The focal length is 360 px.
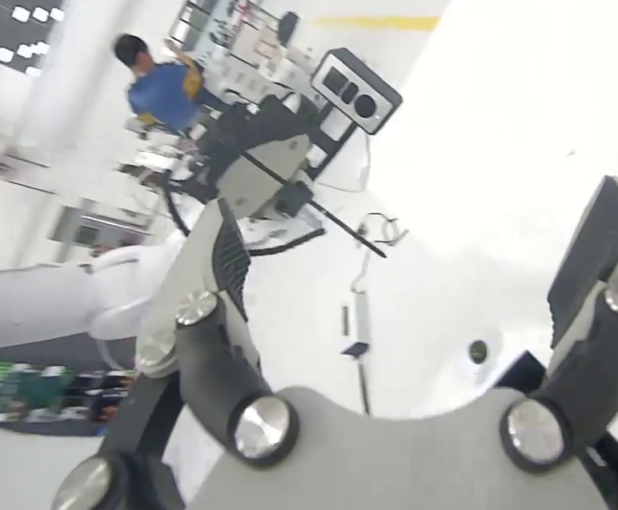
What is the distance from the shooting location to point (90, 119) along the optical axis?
264.08 inches

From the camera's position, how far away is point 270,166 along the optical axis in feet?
0.65

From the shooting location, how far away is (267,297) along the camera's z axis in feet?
9.91

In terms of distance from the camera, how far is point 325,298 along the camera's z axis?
7.203ft

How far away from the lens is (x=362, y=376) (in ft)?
5.58

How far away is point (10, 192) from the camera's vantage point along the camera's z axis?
6.78 meters

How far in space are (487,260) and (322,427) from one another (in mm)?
420

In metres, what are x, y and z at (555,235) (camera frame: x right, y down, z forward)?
(0.271, -0.016, 0.347)

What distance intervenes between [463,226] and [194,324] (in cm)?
45.7

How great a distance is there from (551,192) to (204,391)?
41.9 cm

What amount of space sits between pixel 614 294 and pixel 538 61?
509 mm

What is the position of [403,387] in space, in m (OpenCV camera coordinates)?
(0.377, 0.497, 1.456)

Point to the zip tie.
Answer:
(383, 241)

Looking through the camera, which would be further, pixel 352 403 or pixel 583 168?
pixel 352 403

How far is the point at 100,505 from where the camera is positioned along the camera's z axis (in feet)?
0.25

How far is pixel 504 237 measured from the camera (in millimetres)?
409

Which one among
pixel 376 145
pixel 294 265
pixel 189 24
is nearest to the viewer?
pixel 376 145

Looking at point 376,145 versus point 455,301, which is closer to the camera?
point 376,145
